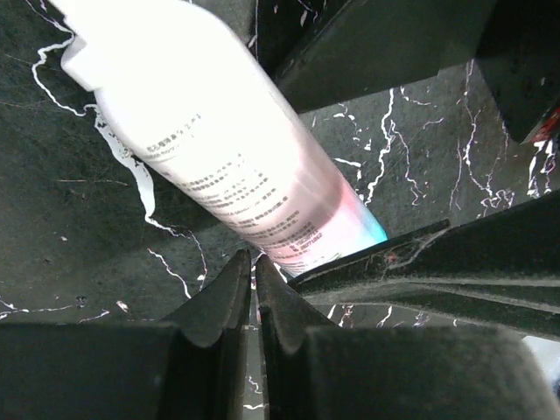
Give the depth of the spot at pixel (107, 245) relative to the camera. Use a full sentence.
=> The distance from the camera to the spot at pixel (107, 245) is 14.6 centimeters.
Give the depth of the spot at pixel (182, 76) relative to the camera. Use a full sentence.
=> The distance from the camera to the spot at pixel (182, 76) is 8.9 centimeters.
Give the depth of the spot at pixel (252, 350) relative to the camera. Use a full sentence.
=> The distance from the camera to the spot at pixel (252, 350) is 22.4 centimeters.
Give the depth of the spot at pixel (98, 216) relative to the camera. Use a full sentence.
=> The distance from the camera to the spot at pixel (98, 216) is 13.9 centimeters.
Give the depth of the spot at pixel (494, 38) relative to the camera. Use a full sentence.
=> The distance from the camera to the spot at pixel (494, 38) is 12.7 centimeters.
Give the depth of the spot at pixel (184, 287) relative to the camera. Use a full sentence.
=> The distance from the camera to the spot at pixel (184, 287) is 17.6 centimeters.
